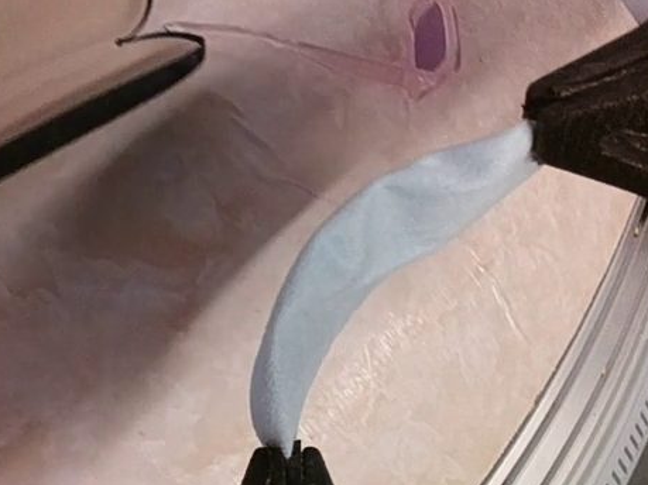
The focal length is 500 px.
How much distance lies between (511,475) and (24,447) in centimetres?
25.6

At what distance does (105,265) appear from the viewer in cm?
19.8

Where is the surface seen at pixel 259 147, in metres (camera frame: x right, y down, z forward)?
(-0.031, -0.046, 0.239)

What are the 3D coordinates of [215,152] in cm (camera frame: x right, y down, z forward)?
(-5.1, -4.2, 22.9)

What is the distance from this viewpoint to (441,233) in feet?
0.365

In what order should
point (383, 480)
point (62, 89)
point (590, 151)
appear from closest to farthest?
1. point (590, 151)
2. point (62, 89)
3. point (383, 480)

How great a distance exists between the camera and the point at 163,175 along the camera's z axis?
0.710 ft

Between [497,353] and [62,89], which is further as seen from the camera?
[497,353]

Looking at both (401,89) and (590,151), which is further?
(401,89)

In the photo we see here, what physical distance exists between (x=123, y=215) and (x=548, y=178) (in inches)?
10.70

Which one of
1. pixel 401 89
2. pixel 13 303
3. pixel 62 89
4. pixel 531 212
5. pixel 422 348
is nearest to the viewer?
pixel 13 303

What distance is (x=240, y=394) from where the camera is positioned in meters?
0.211

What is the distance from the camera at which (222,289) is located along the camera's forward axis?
0.217 metres

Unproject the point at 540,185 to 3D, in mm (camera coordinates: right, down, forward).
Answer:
(147, -37, 316)

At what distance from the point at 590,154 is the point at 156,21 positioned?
8.53 inches

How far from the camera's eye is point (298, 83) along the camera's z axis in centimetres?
25.6

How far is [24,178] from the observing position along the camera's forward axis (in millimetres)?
190

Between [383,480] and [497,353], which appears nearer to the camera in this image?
[383,480]

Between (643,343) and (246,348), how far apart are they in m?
0.311

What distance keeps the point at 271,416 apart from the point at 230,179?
0.155 meters

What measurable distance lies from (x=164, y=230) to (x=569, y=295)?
10.12 inches

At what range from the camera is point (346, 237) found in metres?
0.102

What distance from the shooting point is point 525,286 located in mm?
291
